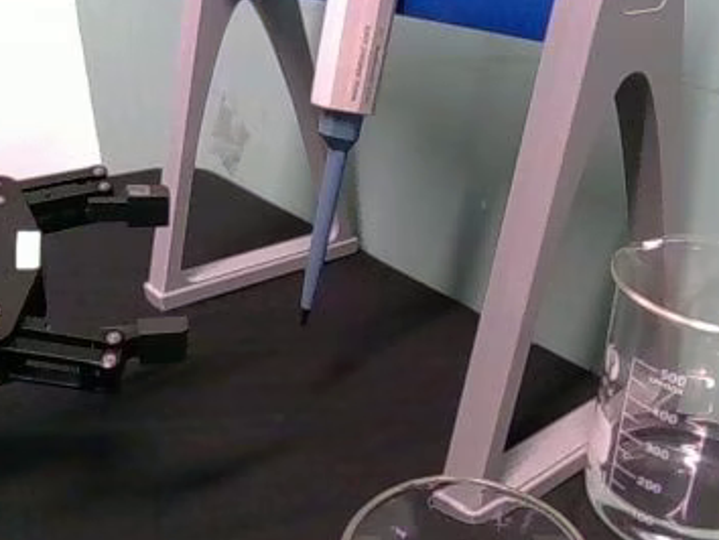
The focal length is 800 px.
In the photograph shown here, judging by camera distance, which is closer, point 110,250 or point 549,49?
point 549,49

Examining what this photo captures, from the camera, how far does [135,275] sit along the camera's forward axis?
590mm

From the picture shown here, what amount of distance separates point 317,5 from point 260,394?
0.288 m

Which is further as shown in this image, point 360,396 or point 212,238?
point 212,238

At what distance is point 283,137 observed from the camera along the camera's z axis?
0.694 meters

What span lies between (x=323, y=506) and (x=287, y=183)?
15.45 inches

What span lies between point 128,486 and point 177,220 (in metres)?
0.196

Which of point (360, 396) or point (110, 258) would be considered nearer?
point (360, 396)

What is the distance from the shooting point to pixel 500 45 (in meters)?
0.470

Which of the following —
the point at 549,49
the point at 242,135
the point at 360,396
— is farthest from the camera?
the point at 242,135

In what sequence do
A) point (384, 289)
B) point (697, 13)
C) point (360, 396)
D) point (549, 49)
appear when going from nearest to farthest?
1. point (549, 49)
2. point (697, 13)
3. point (360, 396)
4. point (384, 289)

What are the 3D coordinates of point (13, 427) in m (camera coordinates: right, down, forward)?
(-0.178, 0.082, 0.422)

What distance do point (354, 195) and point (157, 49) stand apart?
0.340 metres

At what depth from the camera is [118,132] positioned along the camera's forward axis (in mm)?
993

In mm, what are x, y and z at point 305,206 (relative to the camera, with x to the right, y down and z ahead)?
(-45, -54, 693)

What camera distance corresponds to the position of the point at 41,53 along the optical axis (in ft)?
3.251

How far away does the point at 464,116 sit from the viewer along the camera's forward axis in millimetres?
509

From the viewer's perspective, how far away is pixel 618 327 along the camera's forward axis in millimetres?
317

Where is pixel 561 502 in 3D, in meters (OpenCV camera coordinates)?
(0.095, 0.109, 0.362)

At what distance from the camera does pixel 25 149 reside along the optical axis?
1.020 metres

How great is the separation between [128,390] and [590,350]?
26.7cm

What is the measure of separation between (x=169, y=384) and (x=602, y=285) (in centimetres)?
25.3

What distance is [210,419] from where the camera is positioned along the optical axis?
0.425 metres
